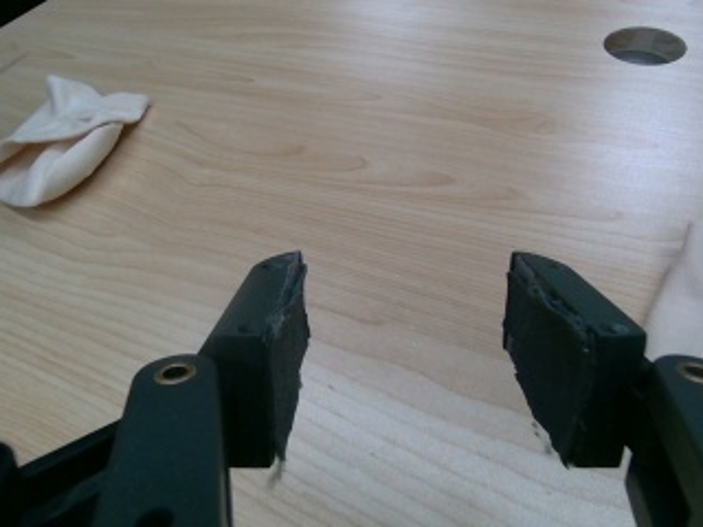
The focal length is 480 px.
What's the additional depth of pixel (365, 290) compared with pixel (684, 490)? (Unit: inches) Number only.
Answer:
6.4
Is distance camera to pixel (436, 394) smaller than 4 inches? True or false?
Answer:
False
How far does the camera sit from pixel (690, 268)? (Unit: inches) Number only.
Answer:
7.4
